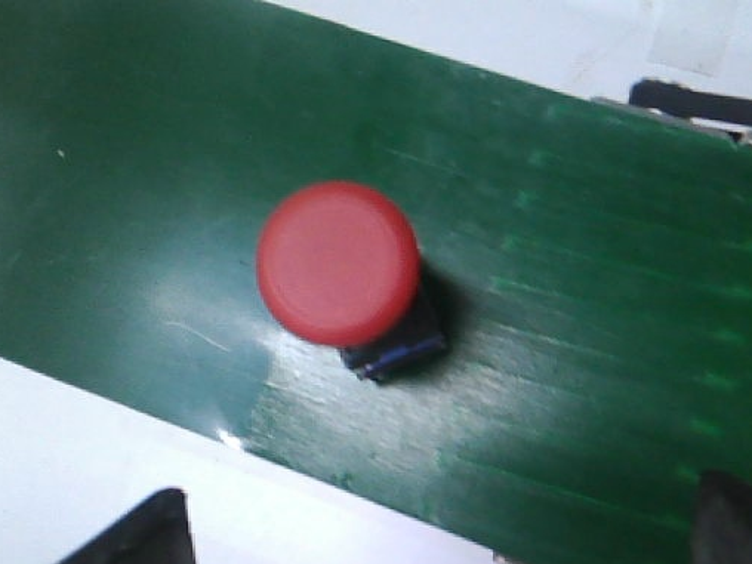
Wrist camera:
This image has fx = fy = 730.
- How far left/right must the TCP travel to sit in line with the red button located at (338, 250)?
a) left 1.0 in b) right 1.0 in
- a
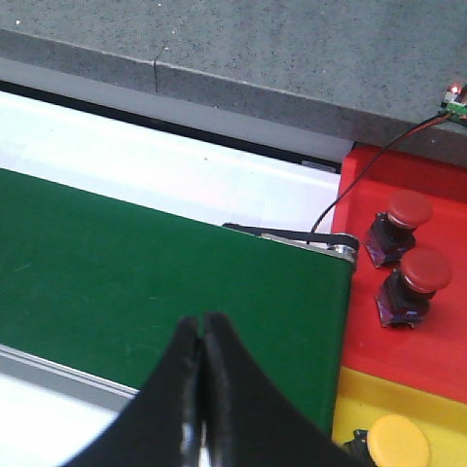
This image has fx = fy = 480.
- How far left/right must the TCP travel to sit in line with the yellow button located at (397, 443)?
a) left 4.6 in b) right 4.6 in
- b
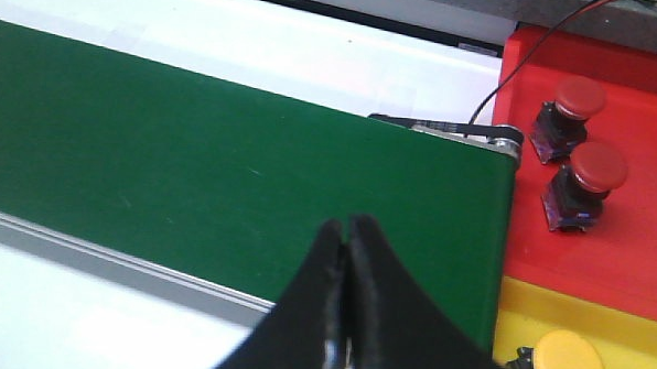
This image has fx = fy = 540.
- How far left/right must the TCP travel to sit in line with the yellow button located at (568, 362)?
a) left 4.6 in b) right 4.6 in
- b
